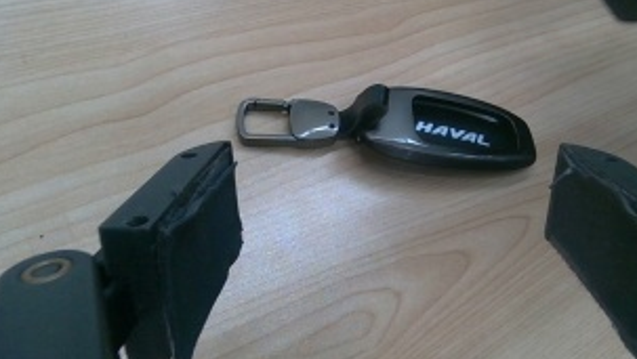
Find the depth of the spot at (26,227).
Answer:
160 millimetres
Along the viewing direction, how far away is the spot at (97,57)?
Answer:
198 millimetres
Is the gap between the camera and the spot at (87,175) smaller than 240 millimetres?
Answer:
yes
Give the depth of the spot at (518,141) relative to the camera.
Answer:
202 millimetres
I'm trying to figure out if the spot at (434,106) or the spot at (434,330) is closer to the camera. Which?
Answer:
the spot at (434,330)
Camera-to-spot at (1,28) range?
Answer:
195 millimetres
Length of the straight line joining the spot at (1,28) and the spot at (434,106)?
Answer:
181 millimetres
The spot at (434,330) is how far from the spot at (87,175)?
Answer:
139 millimetres
